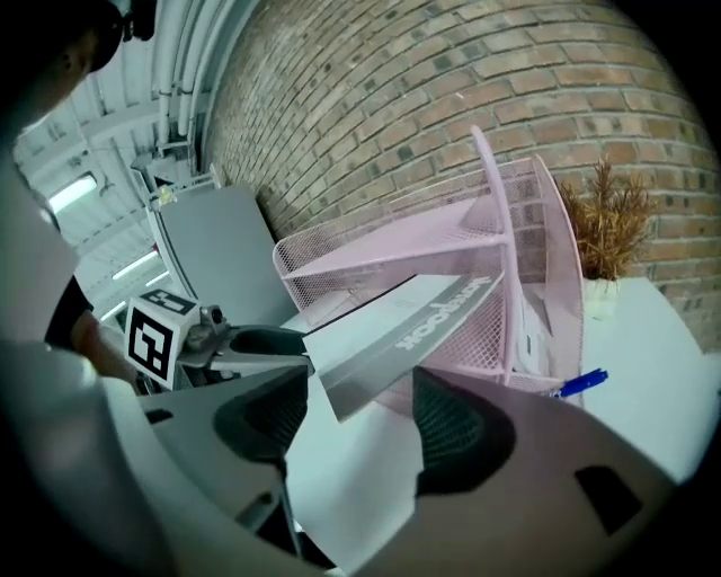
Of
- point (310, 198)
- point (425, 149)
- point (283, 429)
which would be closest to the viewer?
point (283, 429)

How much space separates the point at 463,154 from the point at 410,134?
0.470 ft

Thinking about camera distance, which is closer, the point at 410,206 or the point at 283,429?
the point at 283,429

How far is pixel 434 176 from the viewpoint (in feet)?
1.213

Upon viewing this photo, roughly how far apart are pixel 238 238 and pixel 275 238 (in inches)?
10.71

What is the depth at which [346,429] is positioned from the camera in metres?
0.227

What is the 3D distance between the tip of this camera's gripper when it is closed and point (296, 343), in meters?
0.119

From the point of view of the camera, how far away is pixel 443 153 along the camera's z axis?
0.328 metres

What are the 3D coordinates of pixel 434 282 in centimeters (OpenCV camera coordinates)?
(9.8, -0.3, 21.0)

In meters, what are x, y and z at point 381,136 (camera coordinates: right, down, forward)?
(0.062, -0.408, 0.382)

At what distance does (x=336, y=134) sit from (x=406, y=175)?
278mm

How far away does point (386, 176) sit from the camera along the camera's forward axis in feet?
1.441

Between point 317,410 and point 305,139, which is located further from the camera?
point 305,139

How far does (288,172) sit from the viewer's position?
647 mm

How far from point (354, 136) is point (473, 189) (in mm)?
375

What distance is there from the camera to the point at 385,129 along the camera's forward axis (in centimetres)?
36.3

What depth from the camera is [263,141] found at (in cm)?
63.0

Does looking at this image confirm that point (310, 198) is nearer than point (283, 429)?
No

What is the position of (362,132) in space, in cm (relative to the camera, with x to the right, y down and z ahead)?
(1.0, -44.6, 40.1)

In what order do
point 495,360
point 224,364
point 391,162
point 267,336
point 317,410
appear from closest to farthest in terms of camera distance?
point 495,360, point 224,364, point 267,336, point 317,410, point 391,162

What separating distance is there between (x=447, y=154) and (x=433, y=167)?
4.8 cm

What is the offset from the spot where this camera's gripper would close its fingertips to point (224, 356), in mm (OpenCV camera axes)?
(-118, 14, 21)

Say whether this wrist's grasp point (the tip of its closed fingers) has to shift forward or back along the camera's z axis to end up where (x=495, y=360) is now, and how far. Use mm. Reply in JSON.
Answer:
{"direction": "back", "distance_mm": 23}

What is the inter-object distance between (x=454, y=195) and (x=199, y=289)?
3.289 feet

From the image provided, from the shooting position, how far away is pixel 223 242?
678 mm

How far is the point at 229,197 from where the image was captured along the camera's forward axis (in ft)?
2.262

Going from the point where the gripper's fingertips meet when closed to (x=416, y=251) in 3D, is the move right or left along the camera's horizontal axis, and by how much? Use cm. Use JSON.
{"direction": "right", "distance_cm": 3.5}
